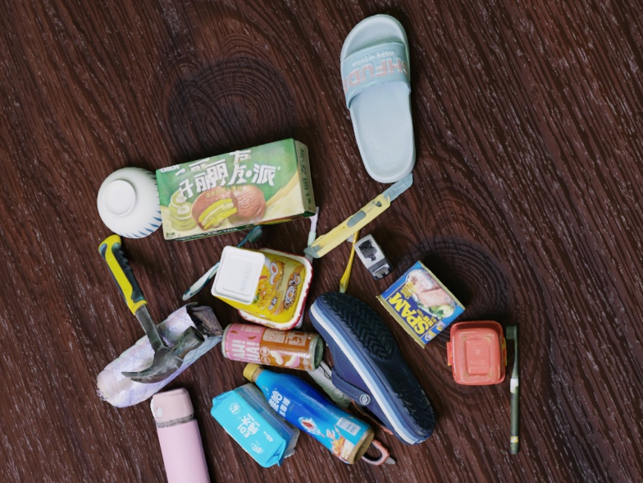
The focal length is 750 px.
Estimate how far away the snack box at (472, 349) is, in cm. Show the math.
Edges: (476, 321), (476, 385)
True size across the view ~ 9.1 cm
Size in pixels = 385 - 321 = 64 px
Depth = focal length * true size / size in pixels = 750 * 9.1 / 64 = 106.6 cm
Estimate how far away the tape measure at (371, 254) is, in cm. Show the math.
Edges: (360, 238), (385, 275)
True size across the view ~ 6.6 cm
Size in pixels = sqrt((385 - 360)**2 + (275 - 238)**2) = 45 px
Depth = focal length * true size / size in pixels = 750 * 6.6 / 45 = 110.0 cm
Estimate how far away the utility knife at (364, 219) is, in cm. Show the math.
Edges: (305, 256), (413, 180)
True size across the view ~ 19.8 cm
Size in pixels = sqrt((413 - 305)**2 + (256 - 180)**2) = 132 px
Depth = focal length * true size / size in pixels = 750 * 19.8 / 132 = 112.5 cm
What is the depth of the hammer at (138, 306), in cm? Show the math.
Edges: (98, 248), (186, 356)
True size across the view ~ 21.0 cm
Size in pixels = sqrt((186 - 98)**2 + (356 - 248)**2) = 139 px
Depth = focal length * true size / size in pixels = 750 * 21.0 / 139 = 113.3 cm
